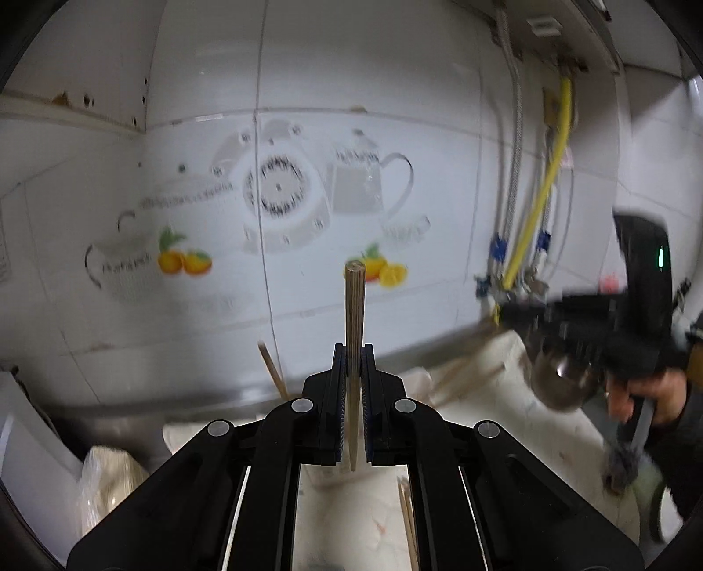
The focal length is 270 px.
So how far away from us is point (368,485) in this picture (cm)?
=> 32.0 cm
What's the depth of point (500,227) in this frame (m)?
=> 0.441 m
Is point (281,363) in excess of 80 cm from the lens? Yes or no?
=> no
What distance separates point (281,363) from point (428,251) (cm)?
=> 27.1 cm
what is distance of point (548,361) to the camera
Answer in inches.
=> 16.3 in
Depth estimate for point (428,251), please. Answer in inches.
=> 15.4 in
